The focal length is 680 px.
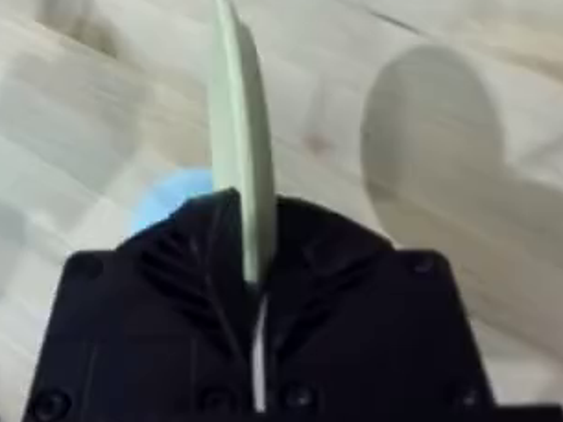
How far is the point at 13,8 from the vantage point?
1.606ft

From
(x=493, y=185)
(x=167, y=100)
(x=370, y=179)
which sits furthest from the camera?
(x=167, y=100)

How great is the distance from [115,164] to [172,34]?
0.326 feet

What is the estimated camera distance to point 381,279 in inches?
5.87

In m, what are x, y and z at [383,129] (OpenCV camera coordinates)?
(0.059, -0.047, 0.393)

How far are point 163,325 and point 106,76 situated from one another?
1.185 feet

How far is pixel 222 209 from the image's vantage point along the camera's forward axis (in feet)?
0.553

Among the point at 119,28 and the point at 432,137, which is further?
the point at 119,28

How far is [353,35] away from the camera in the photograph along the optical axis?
394mm

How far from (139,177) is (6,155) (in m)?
0.121

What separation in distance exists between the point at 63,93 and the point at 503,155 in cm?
30.3

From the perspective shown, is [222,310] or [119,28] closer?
[222,310]

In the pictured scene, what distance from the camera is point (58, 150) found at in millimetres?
483

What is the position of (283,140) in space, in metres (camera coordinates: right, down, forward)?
(0.001, -0.044, 0.417)

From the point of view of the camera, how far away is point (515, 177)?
368 mm

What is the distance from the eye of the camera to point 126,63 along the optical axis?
17.92 inches

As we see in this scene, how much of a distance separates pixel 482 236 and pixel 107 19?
28.6 cm

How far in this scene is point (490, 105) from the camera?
369 millimetres

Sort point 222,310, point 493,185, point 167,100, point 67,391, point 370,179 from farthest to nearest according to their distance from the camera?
point 167,100, point 370,179, point 493,185, point 222,310, point 67,391

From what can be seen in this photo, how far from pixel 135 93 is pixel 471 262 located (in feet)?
0.797

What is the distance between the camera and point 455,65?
374 mm

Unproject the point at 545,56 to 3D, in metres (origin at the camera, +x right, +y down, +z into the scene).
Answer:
(0.138, -0.082, 0.357)
